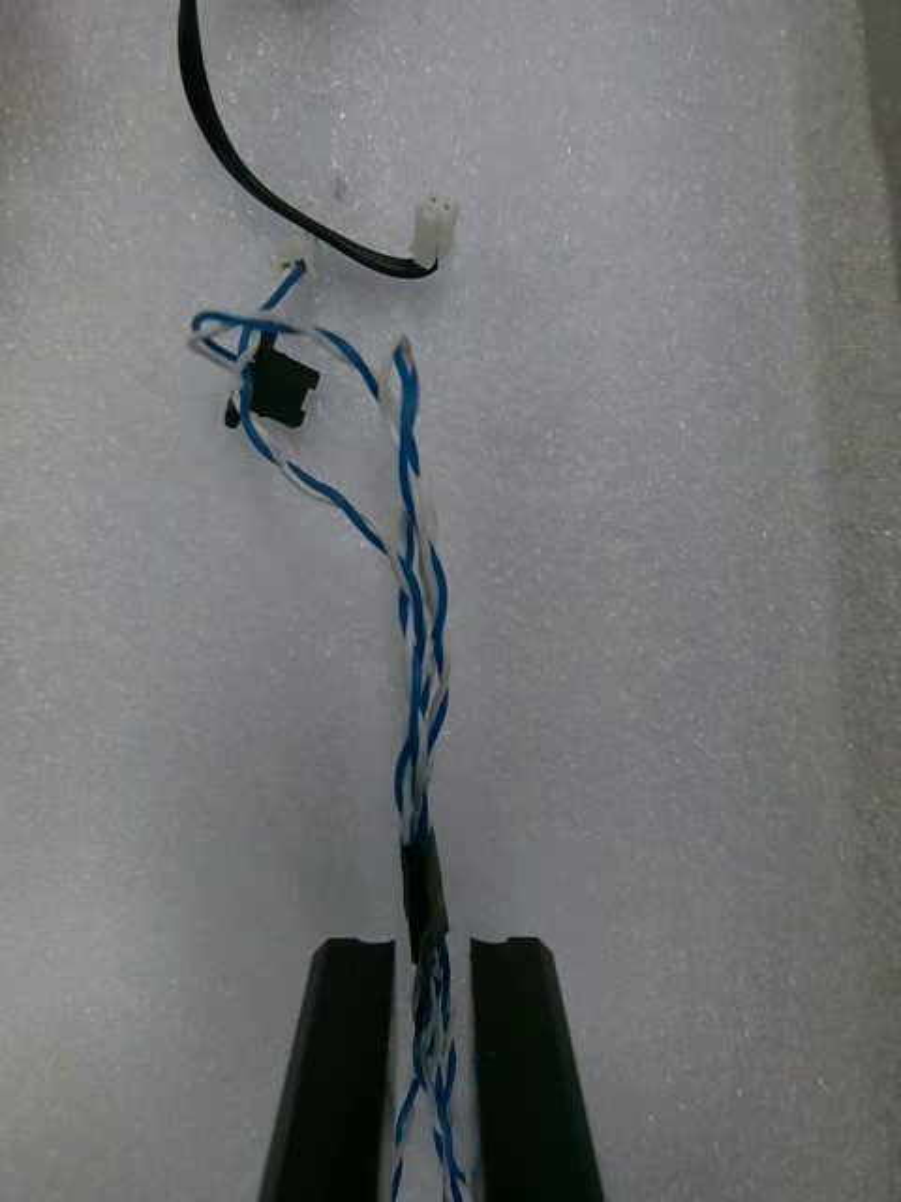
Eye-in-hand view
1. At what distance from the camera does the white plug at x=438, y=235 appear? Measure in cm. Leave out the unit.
10.7
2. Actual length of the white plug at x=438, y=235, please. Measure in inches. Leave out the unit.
0.4
